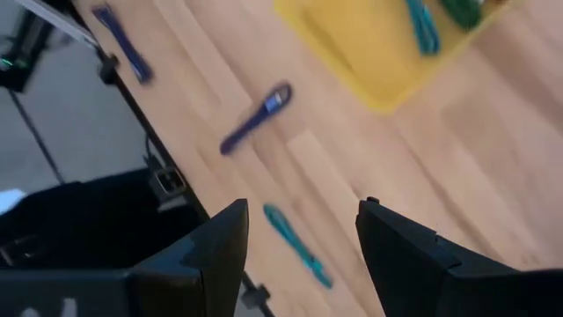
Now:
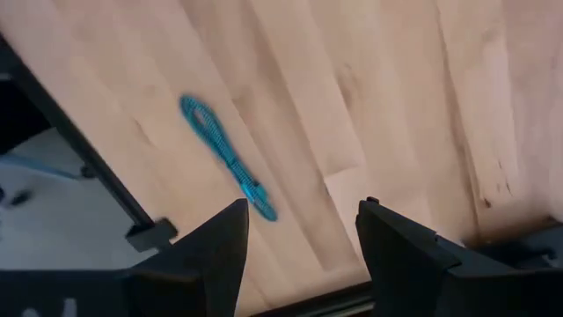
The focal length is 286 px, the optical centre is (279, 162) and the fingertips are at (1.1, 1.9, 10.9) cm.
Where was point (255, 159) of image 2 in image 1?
[310, 241]
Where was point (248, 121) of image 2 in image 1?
[302, 217]
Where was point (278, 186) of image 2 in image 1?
[329, 260]
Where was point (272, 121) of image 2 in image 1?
[316, 216]
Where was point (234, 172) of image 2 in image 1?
[298, 250]
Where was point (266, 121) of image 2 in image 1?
[312, 216]
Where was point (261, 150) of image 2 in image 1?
[313, 235]
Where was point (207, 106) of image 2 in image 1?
[277, 209]
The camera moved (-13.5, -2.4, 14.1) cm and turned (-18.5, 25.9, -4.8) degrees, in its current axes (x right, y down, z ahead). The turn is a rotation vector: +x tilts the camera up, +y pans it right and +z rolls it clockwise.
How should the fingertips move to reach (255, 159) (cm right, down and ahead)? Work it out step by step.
Match in image 1: (310, 241)
Lens distortion: small
Corrected for the turn = (310, 241) rotated by (18.5, -25.9, 4.8) degrees = (174, 144)
Shift in x = 174 - 255 = -81 px
Pixels from centre = 174 - 279 = -105 px
Depth = (focal length × move right - pixels from centre × move ahead) / shift = (286 × (-13.5) - (-105) × 14.1) / (-81) = (-3861 - (-1480.5)) / (-81) = -2380.5 / (-81) = 29.4 cm
Right of the camera = (x - centre x) × depth / focal length = (255 - 279) × 29.4 / 286 = -2.5 cm
Down from the camera = (y - centre y) × depth / focal length = (159 - 162) × 29.4 / 286 = -0.3 cm
From the fingertips = (right, down, depth) - fingertips = (-2.5, -0.3, 29.4) - (1.1, 1.9, 10.9) = (-3.6, -2.2, 18.5) cm
Is that point where the fingertips would close? no
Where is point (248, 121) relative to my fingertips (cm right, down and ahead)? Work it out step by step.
Match in image 1: (302, 217)
Lens distortion: small
Corrected for the turn = (302, 217) rotated by (18.5, -25.9, 4.8) degrees = (166, 119)
Shift in x = 166 - 248 = -82 px
Pixels from centre = 166 - 279 = -113 px
Depth = (focal length × move right - pixels from centre × move ahead) / shift = (286 × (-13.5) - (-113) × 14.1) / (-82) = (-3861 - (-1593.3)) / (-82) = -2267.7 / (-82) = 27.7 cm
Right of the camera = (x - centre x) × depth / focal length = (248 - 279) × 27.7 / 286 = -3.0 cm
Down from the camera = (y - centre y) × depth / focal length = (121 - 162) × 27.7 / 286 = -4.0 cm
From the fingertips = (right, down, depth) - fingertips = (-3.0, -4.0, 27.7) - (1.1, 1.9, 10.9) = (-4.1, -5.9, 16.8) cm
Is that point where the fingertips would close? no
